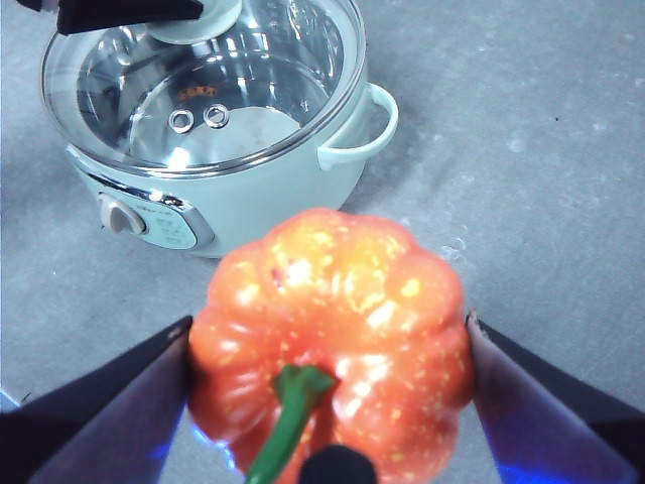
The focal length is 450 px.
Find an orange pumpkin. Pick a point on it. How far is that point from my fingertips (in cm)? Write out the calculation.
Where the fingertips would meet: pixel (330, 328), depth ≈ 13.4 cm
Orange pumpkin: pixel (333, 334), depth ≈ 10.2 cm
Ahead = object depth - fingertip depth = 10.2 - 13.4 = -3.2 cm
Right of the fingertips ≈ 0.1 cm
Down from the fingertips ≈ -0.5 cm
Total distance = √(ahead² + right² + down²) = √((-3.2)² + 0.1² + (-0.5)²) = 3.2 cm
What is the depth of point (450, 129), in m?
0.47
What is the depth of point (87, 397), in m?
0.07
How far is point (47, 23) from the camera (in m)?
0.58
